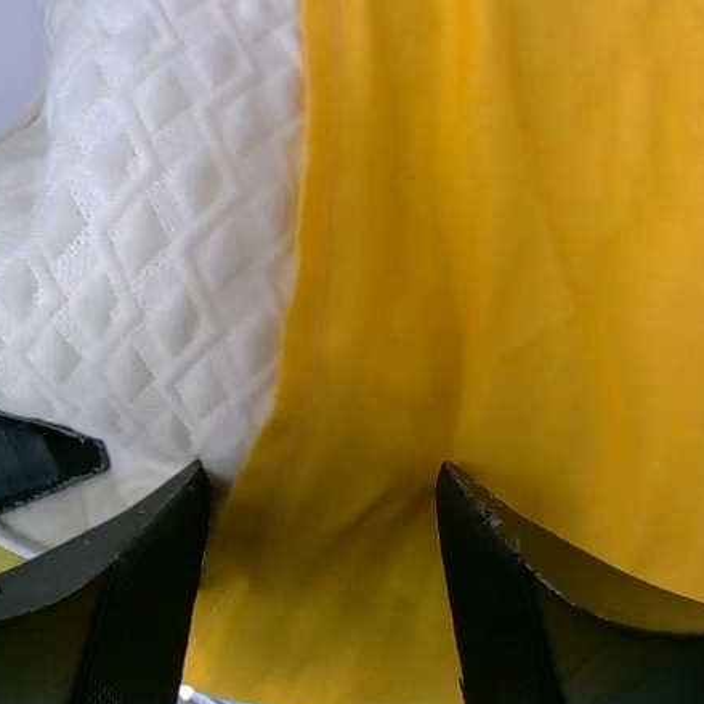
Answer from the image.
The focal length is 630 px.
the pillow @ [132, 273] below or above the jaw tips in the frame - above
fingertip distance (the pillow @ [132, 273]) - 6 centimetres
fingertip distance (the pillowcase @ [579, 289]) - 8 centimetres
